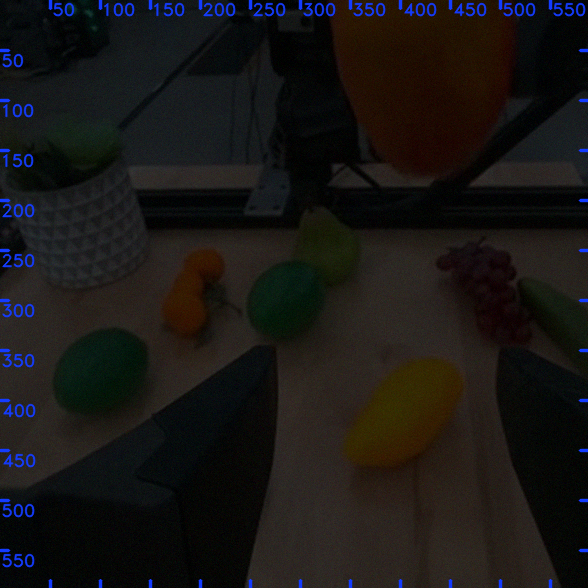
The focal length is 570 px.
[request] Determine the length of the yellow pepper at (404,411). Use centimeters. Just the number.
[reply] 10.4
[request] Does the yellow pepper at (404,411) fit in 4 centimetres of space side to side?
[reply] No.
